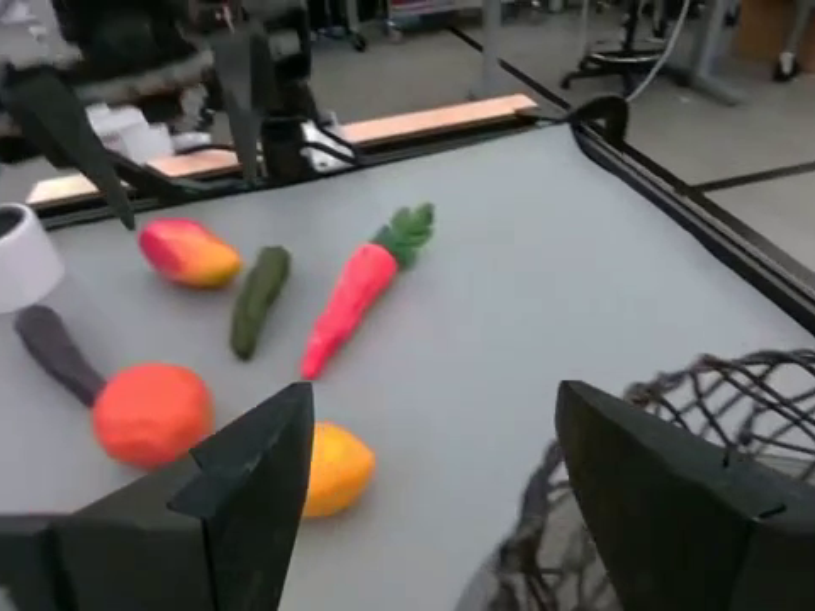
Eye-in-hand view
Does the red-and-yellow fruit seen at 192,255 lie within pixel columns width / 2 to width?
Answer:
no
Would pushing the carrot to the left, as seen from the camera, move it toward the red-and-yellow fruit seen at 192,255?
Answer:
yes
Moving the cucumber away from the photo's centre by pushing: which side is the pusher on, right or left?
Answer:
right
